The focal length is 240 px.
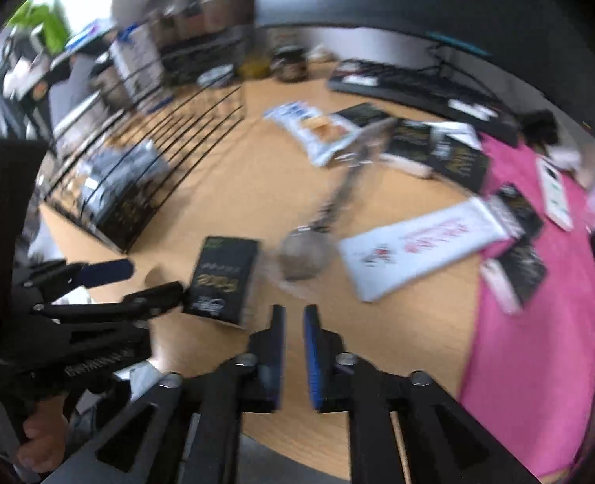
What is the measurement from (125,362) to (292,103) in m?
0.290

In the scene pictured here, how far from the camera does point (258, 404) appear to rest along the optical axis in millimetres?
62

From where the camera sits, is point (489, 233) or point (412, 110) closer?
point (489, 233)

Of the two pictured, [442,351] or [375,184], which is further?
[375,184]

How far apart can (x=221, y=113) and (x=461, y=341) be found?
1.303 feet

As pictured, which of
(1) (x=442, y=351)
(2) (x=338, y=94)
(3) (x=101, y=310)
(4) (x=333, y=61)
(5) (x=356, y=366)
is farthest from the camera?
(4) (x=333, y=61)

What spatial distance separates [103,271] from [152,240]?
0.064 m

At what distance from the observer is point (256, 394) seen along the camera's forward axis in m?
0.064

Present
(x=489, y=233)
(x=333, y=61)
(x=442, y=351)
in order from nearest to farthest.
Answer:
1. (x=442, y=351)
2. (x=489, y=233)
3. (x=333, y=61)

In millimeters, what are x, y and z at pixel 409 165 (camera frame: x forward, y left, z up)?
(205, -106, 73)

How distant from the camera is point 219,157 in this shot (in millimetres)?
257

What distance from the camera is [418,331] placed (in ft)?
0.462

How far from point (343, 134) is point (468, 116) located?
0.686ft

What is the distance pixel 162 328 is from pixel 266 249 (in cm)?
10.5

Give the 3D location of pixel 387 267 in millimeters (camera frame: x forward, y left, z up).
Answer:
(162, -64, -18)

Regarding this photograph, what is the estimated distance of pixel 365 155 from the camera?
22.9 cm

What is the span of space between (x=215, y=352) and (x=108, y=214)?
0.159 m

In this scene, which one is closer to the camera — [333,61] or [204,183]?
[204,183]

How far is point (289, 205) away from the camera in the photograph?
20.7cm

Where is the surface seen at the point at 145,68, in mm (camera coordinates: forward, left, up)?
(315, 293, 347)

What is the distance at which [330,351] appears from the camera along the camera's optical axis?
0.083 metres

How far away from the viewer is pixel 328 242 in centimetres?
18.4

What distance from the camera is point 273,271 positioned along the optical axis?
17.6 centimetres
